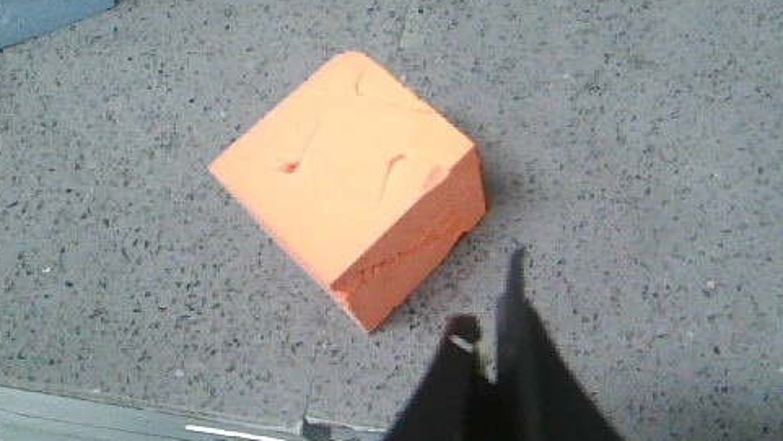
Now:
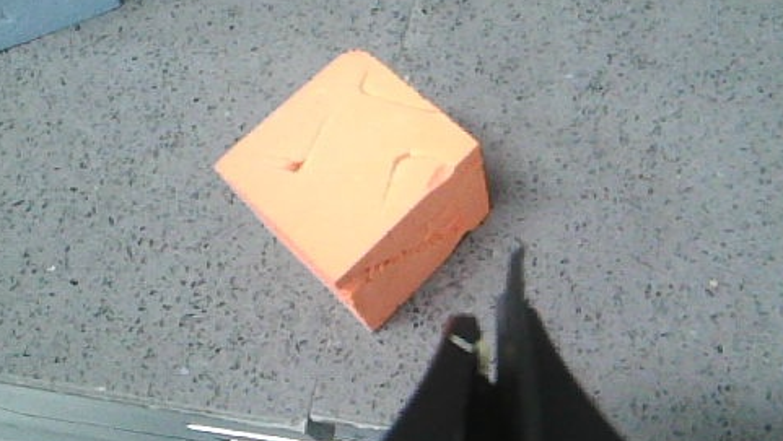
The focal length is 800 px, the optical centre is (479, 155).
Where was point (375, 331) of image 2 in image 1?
[371, 332]
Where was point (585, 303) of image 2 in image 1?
[582, 304]
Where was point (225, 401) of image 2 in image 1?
[220, 403]
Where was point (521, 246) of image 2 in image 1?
[519, 247]
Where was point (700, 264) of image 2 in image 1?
[698, 265]
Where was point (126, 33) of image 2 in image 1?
[121, 33]
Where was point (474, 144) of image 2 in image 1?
[470, 144]
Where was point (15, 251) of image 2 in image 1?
[10, 253]
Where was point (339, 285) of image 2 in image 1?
[334, 287]
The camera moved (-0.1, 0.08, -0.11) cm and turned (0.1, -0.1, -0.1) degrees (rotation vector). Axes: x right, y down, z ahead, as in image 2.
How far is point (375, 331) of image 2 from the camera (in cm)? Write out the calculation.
In image 1: (371, 332)
Lens distortion: small
With the camera's turn undone = (371, 332) rotated by (-0.1, 0.1, 0.1) degrees = (372, 333)
Shift in x = 372 - 375 = -3 px, too small to triangulate
Depth by eye ≈ 28.9 cm
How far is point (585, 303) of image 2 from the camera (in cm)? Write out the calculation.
In image 1: (582, 304)
Lens distortion: small
With the camera's turn undone = (582, 304) rotated by (-0.1, 0.1, 0.1) degrees = (583, 306)
Shift in y = 306 - 303 = 3 px, too small to triangulate
Depth by eye ≈ 28.8 cm
